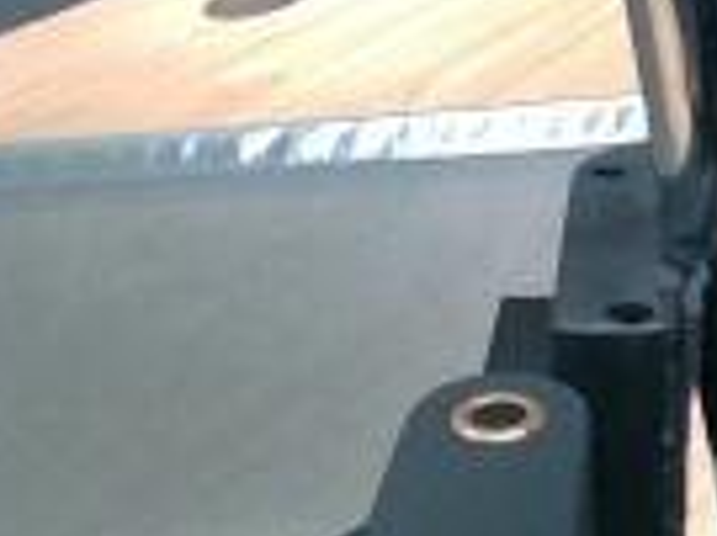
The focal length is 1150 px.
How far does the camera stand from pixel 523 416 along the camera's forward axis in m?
0.07

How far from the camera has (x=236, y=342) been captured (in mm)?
316

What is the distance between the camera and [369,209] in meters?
0.36

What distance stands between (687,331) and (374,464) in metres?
0.19

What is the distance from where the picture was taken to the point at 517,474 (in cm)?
6.8

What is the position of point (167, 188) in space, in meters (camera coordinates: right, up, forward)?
(-0.060, 0.027, 0.402)

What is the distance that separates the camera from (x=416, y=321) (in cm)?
30.4

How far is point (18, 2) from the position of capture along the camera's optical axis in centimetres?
177.5

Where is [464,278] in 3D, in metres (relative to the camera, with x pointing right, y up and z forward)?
(0.029, -0.003, 0.314)

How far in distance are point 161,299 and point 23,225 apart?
0.08 meters

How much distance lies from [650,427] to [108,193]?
0.35 metres

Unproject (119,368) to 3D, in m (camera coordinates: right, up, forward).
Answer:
(-0.059, -0.025, 0.321)

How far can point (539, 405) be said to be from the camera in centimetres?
7.4

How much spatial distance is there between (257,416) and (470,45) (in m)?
0.21

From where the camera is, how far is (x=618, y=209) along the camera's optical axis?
0.09m

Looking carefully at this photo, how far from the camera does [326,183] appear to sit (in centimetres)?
37.7

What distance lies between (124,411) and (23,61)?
28.0 centimetres

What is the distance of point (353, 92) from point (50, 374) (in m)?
0.16
